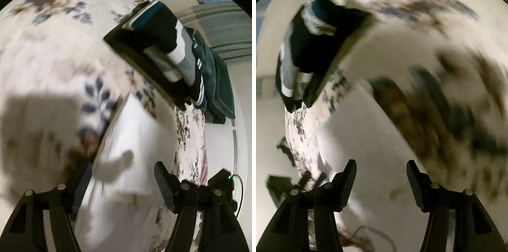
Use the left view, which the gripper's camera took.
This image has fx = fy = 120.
<question>Please tell me whether the floral bedspread at (x=33, y=63) or the small white garment at (x=131, y=151) is farther from the camera.
[A] the floral bedspread [B] the small white garment</question>
<answer>B</answer>
<question>Checking: how far is the point at (x=147, y=65) from my camera right now?
[A] 23.6 cm [B] 15.2 cm [C] 36.7 cm [D] 9.8 cm</question>
<answer>A</answer>
<question>Where along the depth axis is the point at (x=168, y=51), counting from the camera?
[A] 35.0 cm [B] 17.6 cm</question>
<answer>B</answer>
<question>Estimate the camera's range to the point at (x=117, y=105).
[A] 11.5 cm [B] 6.4 cm [C] 3.6 cm [D] 20.6 cm</question>
<answer>D</answer>
<question>Check whether the distance from the camera to the point at (x=147, y=77) is below 10 cm.
[A] No [B] Yes</question>
<answer>A</answer>
<question>Is the point at (x=53, y=96) or is the point at (x=83, y=100) the farther one from the camera?
[A] the point at (x=83, y=100) [B] the point at (x=53, y=96)</question>
<answer>A</answer>
<question>How far off is the point at (x=170, y=66) from whoever took this picture?
[A] 21.1 cm [B] 6.0 cm [C] 11.3 cm</question>
<answer>A</answer>
